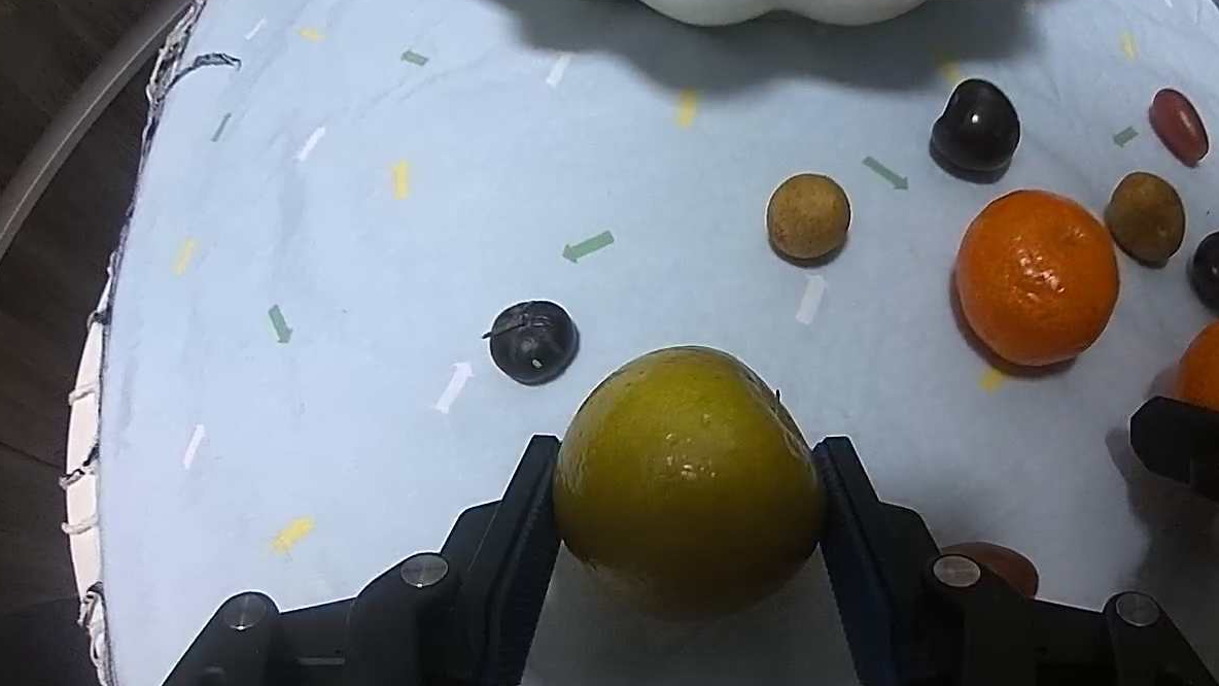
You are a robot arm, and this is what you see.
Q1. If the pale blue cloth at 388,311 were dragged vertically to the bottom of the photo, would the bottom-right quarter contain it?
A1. no

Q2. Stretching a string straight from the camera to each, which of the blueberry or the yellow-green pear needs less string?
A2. the yellow-green pear

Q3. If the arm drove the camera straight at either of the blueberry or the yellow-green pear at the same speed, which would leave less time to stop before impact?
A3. the yellow-green pear

